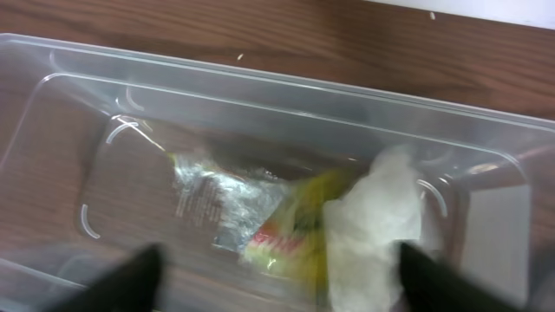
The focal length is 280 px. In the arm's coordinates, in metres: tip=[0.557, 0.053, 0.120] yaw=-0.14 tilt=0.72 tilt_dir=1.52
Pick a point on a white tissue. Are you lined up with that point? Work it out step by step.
White tissue: at (373, 217)
Spot straight below the gripper: (290, 242)
Error right in the image ≈ 0.054 m
Error up in the image ≈ 0.018 m
Image right, in the arm's axes = (cos(yaw), sin(yaw)) = (cos(-0.14), sin(-0.14)) = (0.990, -0.140)
Image up, in the arm's axes = (-sin(yaw), cos(yaw)) = (0.140, 0.990)
Move = error right × image right + error up × image up = 0.054 × (0.990, -0.140) + 0.018 × (0.140, 0.990) = (0.056, 0.010) m
Goal = tip + move = (0.557, 0.053) + (0.056, 0.010) = (0.613, 0.063) m
Distance to move = √(0.056² + 0.010²) = 0.057 m
Lined up (within 0.02 m)? 0.057 ≥ 0.02, so no
